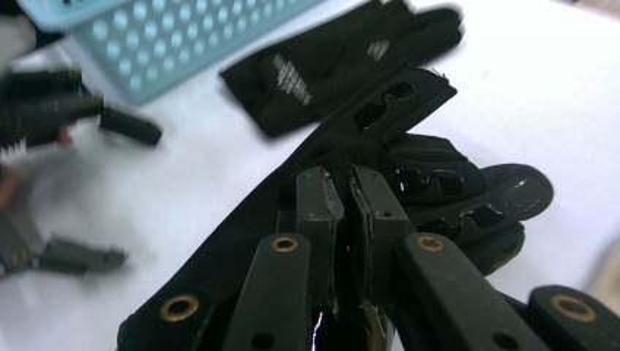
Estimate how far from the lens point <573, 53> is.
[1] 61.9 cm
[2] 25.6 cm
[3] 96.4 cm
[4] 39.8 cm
2
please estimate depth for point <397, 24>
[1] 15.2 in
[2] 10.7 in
2
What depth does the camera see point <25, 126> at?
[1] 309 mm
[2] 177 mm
2
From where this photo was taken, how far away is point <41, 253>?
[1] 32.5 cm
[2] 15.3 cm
2
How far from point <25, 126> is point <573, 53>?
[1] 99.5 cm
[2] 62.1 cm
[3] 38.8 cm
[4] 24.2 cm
3
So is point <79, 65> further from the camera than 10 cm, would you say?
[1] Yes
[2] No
1
